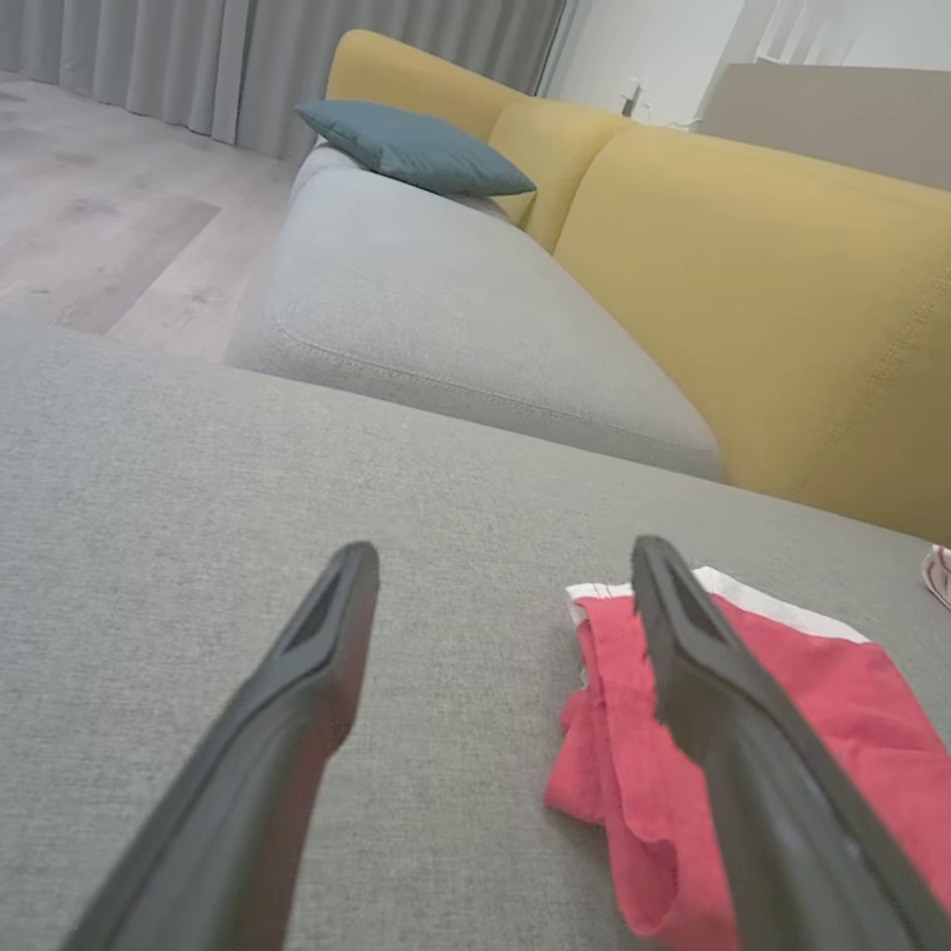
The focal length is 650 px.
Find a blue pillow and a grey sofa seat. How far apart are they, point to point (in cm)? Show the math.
Blue pillow: pixel (403, 143), depth: about 152.9 cm
Grey sofa seat: pixel (415, 308), depth: about 68.8 cm
Gap in the image plane: about 67.0 cm
Depth gap = 152.9 - 68.8 = 84.1 cm
Straight-line distance = sqrt(gap in the image plane^2 + depth gap^2) = sqrt(67.0^2 + 84.1^2) = 107.5 cm
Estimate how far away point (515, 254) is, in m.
1.185
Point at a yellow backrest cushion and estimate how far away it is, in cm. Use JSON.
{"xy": [867, 318], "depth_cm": 67.3}
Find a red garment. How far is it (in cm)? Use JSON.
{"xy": [626, 783], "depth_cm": 18.8}
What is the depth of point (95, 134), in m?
2.386
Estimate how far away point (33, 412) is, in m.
0.301
